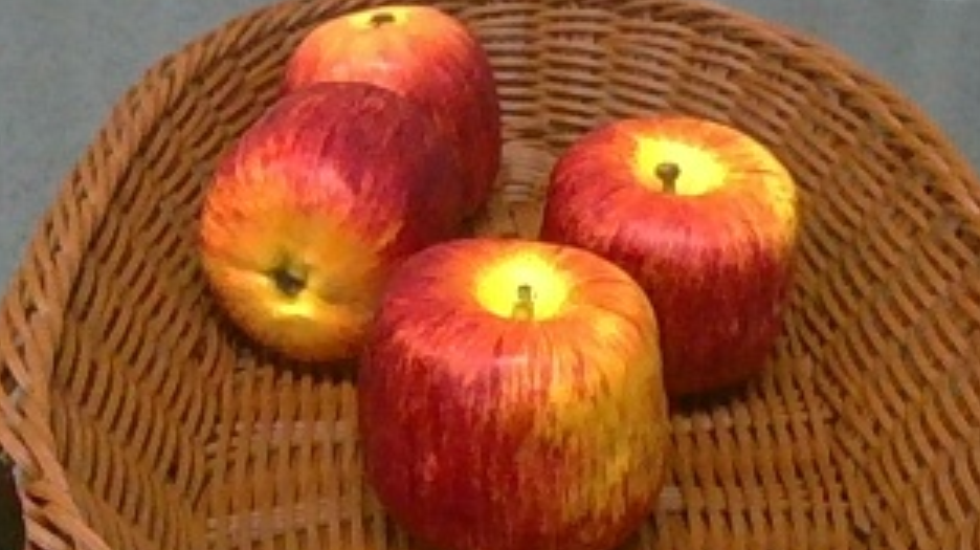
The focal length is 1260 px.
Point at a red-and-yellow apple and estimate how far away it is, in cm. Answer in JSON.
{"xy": [334, 187], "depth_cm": 30.8}
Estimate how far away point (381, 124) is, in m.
0.325
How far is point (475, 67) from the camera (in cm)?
38.2
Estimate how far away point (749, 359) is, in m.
0.322
